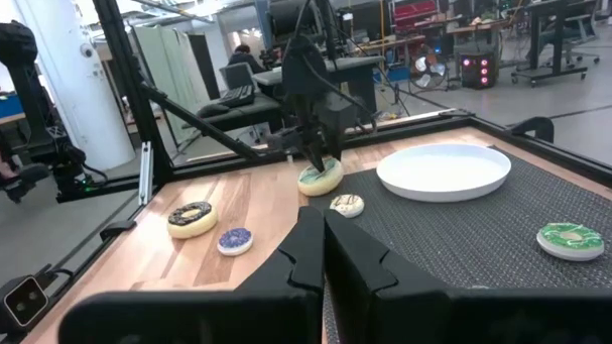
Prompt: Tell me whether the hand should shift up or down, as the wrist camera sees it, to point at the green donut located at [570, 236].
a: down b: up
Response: a

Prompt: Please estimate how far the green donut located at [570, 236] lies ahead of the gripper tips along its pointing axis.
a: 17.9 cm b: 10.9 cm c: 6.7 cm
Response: a

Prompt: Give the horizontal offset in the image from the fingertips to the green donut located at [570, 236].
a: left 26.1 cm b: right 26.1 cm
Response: b

